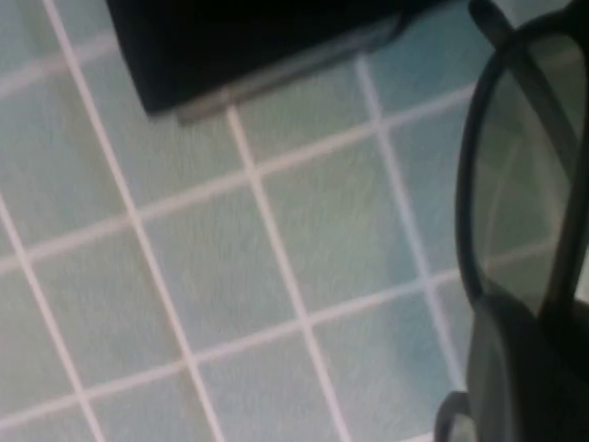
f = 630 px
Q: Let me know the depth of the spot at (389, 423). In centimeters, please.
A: Around 22.7cm.
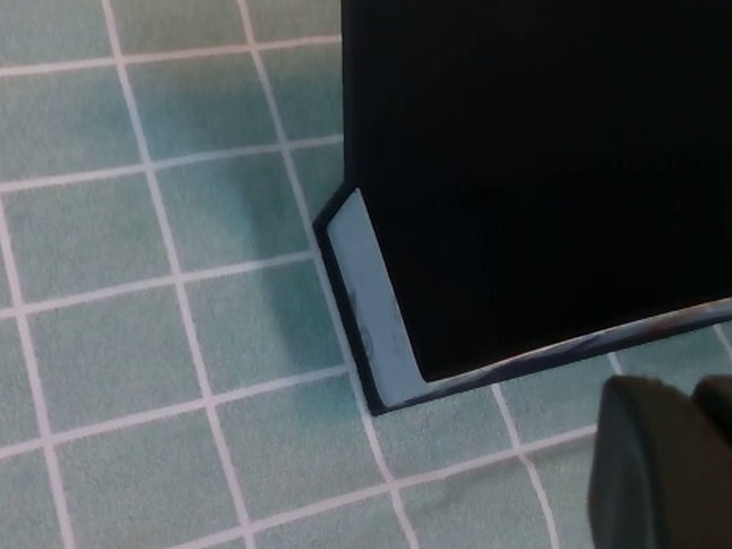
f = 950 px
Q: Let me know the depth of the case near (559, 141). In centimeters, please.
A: Around 30.4cm.
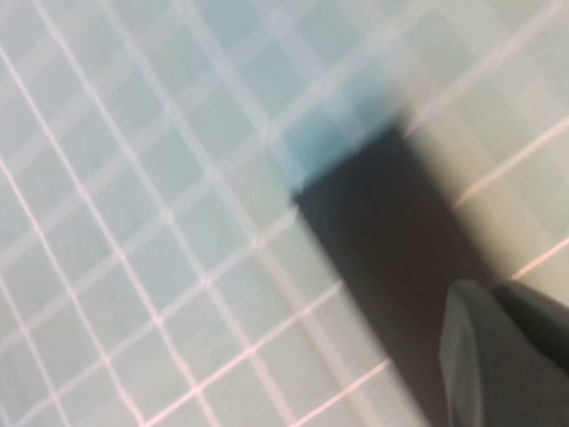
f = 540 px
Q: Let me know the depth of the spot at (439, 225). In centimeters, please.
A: Around 30.1cm.
